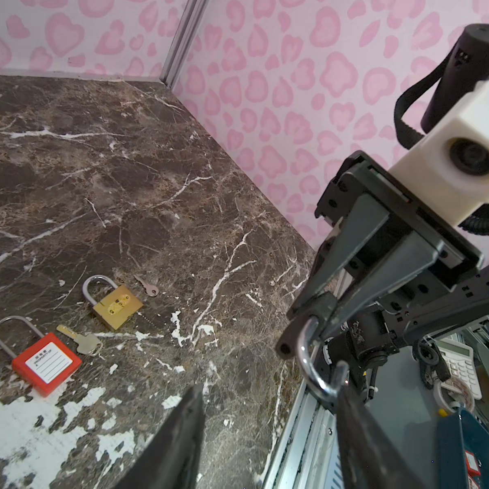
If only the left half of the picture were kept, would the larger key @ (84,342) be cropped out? no
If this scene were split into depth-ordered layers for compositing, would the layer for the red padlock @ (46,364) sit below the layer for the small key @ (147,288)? no
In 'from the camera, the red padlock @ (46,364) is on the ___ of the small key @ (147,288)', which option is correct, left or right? left
